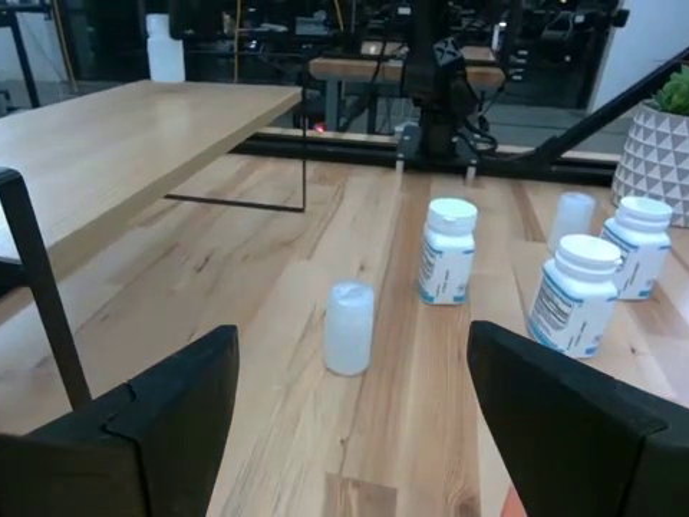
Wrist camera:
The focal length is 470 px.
Q1. How far into the scene is the small pale bottle @ x=348, y=329, counting from the camera, in centimeters? Roughly is fine. Return JSON.
A1. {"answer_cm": 31}

Q2. what is distance of the spot at x=589, y=345 to the camera
(Unit: centimeters) Roughly is fine. Return JSON.
A2. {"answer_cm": 35}

Q3. Q: distance between the small pale bottle @ x=348, y=329 and the spot at x=131, y=395, in centimeters? Roughly is fine. Return JSON.
A3. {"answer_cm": 25}

Q4. Please verify whether the lens is less than 30 cm from the spot at x=287, y=316. Return JSON.
A4. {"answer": false}

Q5. Tell me which of the spot at x=264, y=213 and the spot at x=52, y=211 is more distant from the lens. Return JSON.
A5. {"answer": "spot at x=264, y=213"}

Q6. Depth reading at the spot at x=336, y=422, in centimeters? Roughly is fine. Return JSON.
A6. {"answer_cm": 29}

Q7. Work out how far the spot at x=131, y=395 is from the camera's viewpoint. (Unit: centimeters) Roughly is fine. Return JSON.
A7. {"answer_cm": 7}

